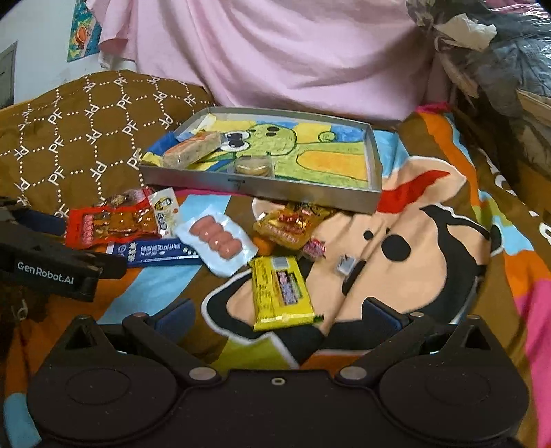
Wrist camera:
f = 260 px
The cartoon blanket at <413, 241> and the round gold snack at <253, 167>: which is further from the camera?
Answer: the round gold snack
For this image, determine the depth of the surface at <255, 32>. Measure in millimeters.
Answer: 453 mm
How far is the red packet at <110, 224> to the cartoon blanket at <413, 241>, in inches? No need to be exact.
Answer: 14 in
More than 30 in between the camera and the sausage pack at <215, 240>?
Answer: no
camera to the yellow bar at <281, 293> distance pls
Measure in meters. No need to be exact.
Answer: 0.24 m
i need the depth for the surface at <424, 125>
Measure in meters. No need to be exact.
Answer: 0.40 m
